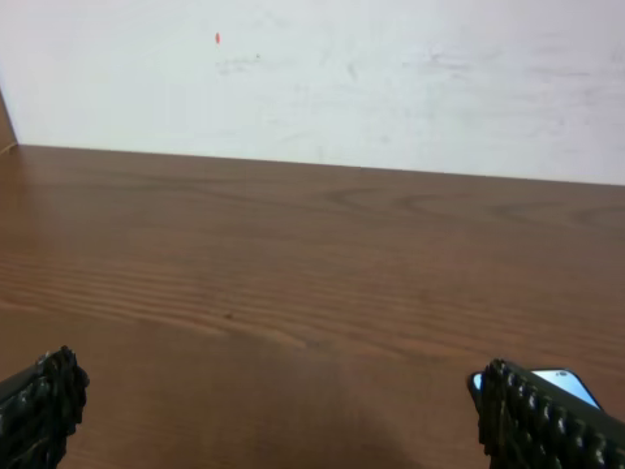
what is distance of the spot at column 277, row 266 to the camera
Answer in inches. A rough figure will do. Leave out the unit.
16
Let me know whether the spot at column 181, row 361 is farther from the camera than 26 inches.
No
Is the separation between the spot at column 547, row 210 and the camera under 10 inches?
No
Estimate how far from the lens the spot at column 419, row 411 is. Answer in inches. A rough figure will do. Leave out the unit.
11
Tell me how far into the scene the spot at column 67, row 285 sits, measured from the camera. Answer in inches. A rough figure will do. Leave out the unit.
14
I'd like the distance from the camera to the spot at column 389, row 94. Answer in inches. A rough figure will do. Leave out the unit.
22
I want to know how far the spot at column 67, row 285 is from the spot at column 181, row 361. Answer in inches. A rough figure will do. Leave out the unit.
6
